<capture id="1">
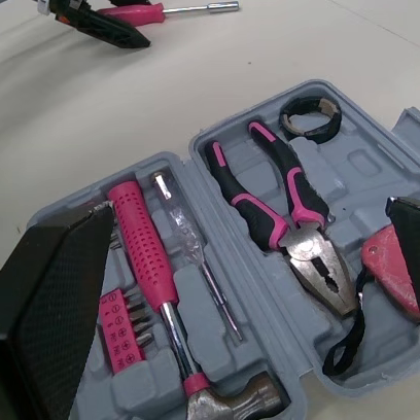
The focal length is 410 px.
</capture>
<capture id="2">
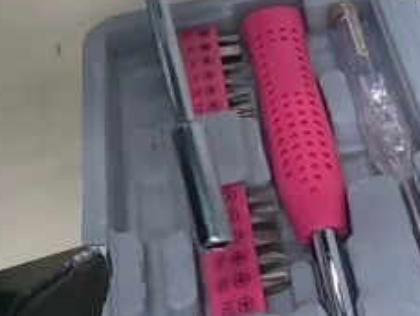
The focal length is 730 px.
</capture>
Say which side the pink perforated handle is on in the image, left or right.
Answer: right
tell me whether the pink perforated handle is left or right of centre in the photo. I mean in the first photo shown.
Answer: left
